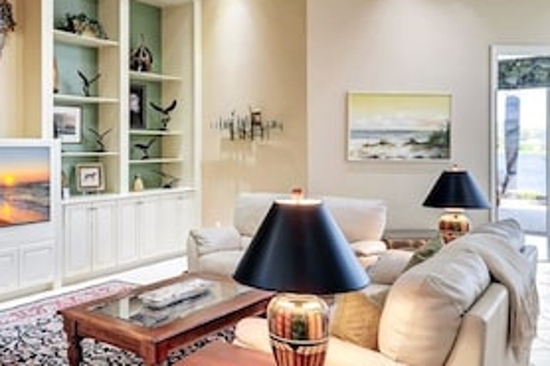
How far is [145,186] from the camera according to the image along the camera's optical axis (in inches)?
276

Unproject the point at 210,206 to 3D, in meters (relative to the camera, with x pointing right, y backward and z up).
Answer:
(-0.86, -7.23, -0.30)

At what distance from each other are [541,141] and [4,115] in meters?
8.54

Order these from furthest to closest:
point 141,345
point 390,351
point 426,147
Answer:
point 426,147 > point 141,345 > point 390,351

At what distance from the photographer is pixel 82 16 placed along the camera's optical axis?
5.73 metres

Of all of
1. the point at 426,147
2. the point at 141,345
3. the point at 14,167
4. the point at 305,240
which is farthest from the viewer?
the point at 426,147

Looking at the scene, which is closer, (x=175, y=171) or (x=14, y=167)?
(x=14, y=167)

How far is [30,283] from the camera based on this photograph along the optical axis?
15.9 ft

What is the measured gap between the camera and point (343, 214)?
539cm

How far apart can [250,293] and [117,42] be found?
362 centimetres

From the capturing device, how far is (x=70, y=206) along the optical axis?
5.34 m

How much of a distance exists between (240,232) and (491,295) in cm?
301

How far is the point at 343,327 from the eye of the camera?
2.30 meters

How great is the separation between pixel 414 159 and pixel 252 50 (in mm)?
2225

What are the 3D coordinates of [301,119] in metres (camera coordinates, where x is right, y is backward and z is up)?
(0.24, -6.66, 0.73)

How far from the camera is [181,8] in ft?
23.5

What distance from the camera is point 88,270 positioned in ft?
18.2

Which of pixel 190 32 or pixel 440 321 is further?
pixel 190 32

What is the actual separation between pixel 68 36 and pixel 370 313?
14.7 ft

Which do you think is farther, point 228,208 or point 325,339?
point 228,208

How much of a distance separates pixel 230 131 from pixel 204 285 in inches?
137

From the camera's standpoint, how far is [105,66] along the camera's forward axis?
6.15 meters

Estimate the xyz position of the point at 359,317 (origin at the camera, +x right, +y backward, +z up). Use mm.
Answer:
(286, -2296, -502)
